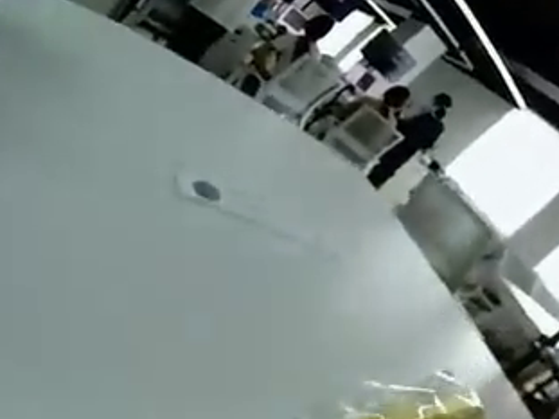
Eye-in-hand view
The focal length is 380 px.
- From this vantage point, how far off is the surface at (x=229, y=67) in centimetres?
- 279 centimeters
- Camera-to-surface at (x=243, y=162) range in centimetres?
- 59 centimeters
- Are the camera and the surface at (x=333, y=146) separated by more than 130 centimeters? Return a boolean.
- True
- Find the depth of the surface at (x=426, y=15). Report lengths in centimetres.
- 470 centimeters
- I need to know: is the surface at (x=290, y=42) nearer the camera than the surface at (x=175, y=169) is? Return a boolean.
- False
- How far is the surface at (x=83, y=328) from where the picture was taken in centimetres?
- 23 centimeters
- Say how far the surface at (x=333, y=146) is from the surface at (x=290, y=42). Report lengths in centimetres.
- 86 centimeters
